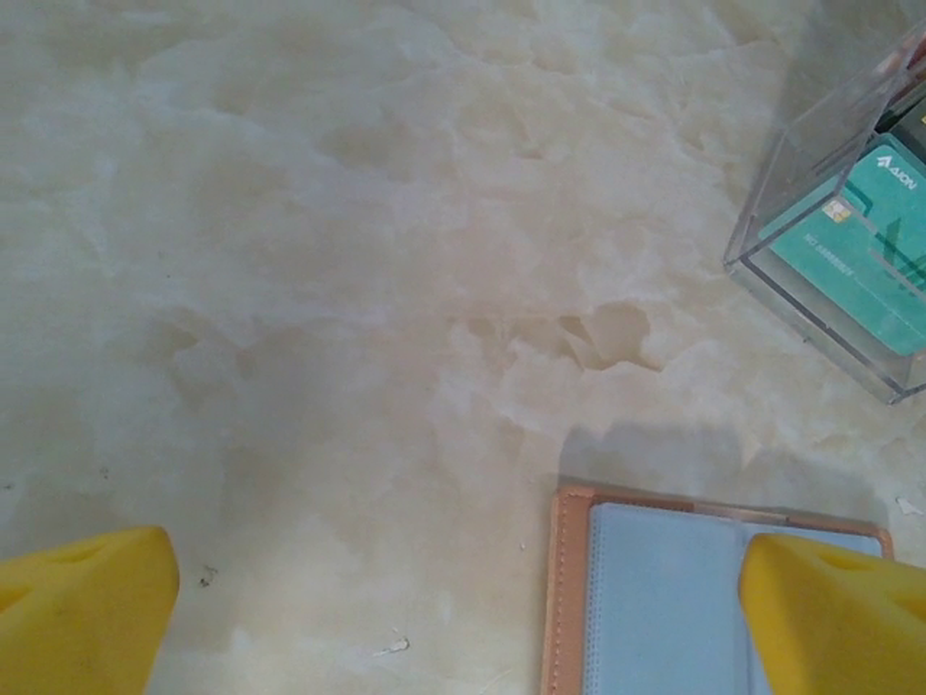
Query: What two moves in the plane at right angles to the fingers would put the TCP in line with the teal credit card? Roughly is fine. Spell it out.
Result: Right: seventeen centimetres and up: one centimetre
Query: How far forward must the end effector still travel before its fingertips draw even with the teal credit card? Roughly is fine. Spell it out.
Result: Sixteen centimetres
